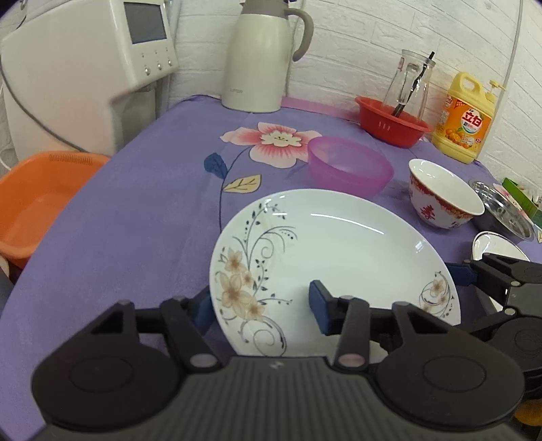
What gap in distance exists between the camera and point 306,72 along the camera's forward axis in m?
0.532

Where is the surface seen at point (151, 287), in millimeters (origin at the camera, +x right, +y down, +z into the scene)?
(-88, 43, 154)

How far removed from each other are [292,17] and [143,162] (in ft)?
1.571

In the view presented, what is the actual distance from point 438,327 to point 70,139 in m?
0.633

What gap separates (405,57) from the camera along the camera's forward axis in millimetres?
375

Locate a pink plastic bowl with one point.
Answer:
[349,166]

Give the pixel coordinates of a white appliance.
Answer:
(84, 68)

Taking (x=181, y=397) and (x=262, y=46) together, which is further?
(x=262, y=46)

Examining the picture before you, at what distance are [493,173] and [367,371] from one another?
1021mm

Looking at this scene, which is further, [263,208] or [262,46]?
[262,46]

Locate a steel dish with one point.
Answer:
(505, 210)

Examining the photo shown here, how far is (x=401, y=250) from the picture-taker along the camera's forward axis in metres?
0.193

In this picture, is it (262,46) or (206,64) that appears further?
(206,64)

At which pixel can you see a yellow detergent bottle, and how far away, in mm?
(466, 119), 469 mm

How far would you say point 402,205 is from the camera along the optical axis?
11.41 inches

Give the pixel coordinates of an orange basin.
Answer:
(37, 197)

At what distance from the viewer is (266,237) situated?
0.188 m

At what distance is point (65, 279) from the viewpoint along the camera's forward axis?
13.7 cm

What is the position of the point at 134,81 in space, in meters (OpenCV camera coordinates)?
(-0.251, -0.249, 0.333)

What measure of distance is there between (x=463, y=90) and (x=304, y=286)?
631 millimetres

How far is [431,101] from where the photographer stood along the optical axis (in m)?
0.551

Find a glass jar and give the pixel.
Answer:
(411, 84)

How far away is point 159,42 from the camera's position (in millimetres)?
386
